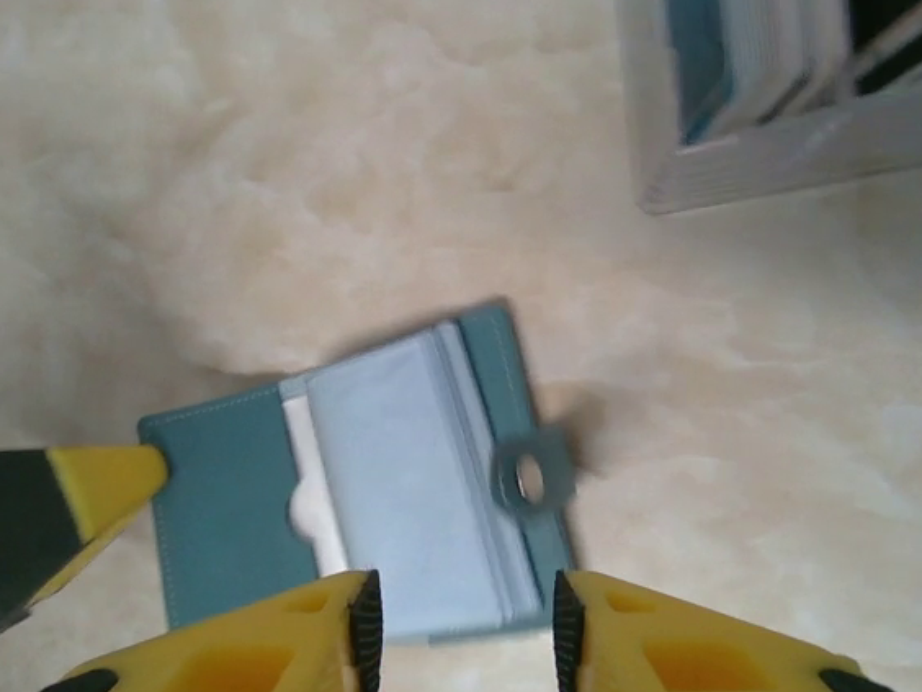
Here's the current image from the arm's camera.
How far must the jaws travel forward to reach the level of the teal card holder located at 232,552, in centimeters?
12.1 centimeters
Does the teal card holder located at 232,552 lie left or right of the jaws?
left
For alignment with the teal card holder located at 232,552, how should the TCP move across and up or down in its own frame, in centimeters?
left 8.9 centimeters and down 10.1 centimeters
